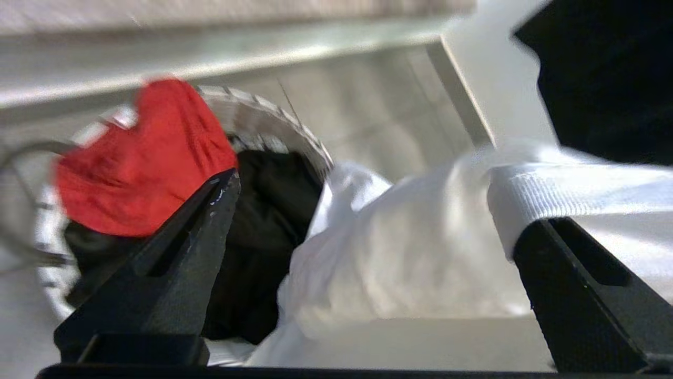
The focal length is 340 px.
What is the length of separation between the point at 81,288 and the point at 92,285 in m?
0.010

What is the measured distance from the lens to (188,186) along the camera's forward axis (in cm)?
39.6

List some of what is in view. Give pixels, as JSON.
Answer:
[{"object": "basket", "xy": [263, 118]}]

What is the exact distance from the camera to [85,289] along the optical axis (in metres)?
0.360

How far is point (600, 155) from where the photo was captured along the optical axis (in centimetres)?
59.9

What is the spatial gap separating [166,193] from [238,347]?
0.215 m

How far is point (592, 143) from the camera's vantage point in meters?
0.608

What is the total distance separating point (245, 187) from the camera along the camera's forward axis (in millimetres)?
499

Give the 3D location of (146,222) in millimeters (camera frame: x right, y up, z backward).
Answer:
(-211, -34, -376)

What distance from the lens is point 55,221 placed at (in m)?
0.364

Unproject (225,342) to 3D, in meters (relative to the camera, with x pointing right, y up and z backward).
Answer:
(-0.144, -0.195, -0.438)

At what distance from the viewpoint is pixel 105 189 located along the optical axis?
0.370m

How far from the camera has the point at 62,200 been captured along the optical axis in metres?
0.362
